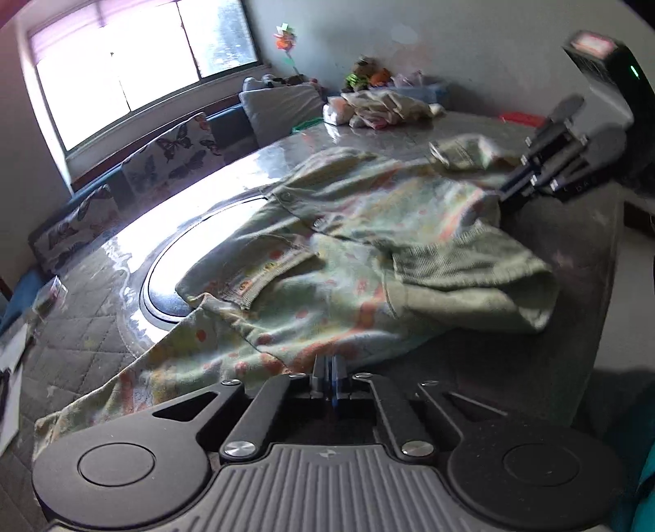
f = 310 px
How far back from the lens is the point at (159, 97)?
A) 0.90 metres
B) 0.42 metres
C) 1.94 metres
D) 0.20 metres
C
distance from camera to the point at (168, 335)?
A) 0.10 metres
B) 0.46 metres
C) 0.22 metres
D) 0.99 metres
C
Length of the straight line joining the point at (168, 335) and the point at (314, 274)?
A) 0.13 metres
B) 0.46 metres
C) 0.24 metres
A
how far away is the point at (241, 127) from the point at (379, 64)
A) 1.04 metres
B) 1.87 metres
A
Guess how far the point at (241, 127) is from the lens.
A) 1.77 metres
B) 0.40 metres
C) 3.72 metres
D) 0.85 metres
A
Say the depth of the point at (379, 64).
A) 5.11 metres
B) 0.93 metres
C) 1.65 metres
D) 2.90 metres
C
